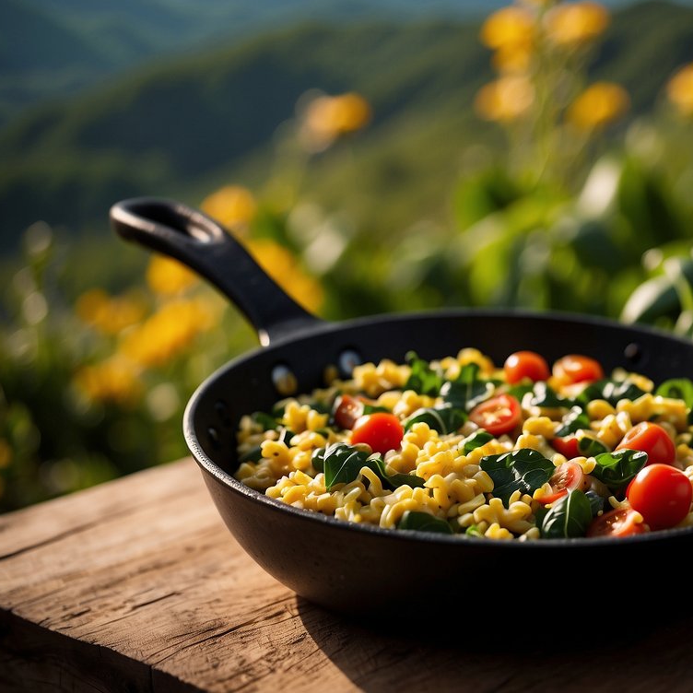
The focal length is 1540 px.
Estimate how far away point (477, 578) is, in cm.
54.3
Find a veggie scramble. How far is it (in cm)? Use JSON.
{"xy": [508, 452], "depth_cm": 62.7}
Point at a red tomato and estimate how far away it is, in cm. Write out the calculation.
Pixel: (660, 495)
Endpoints: (639, 472), (682, 519)
Apparent size = √((682 - 639)² + (519 - 472)²) = 64 px
Physical size ≈ 2.4 cm
Depth = focal length × physical size / apparent size = 1540 × 2.4 / 64 = 57.8 cm
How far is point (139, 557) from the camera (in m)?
0.692
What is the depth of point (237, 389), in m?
0.703
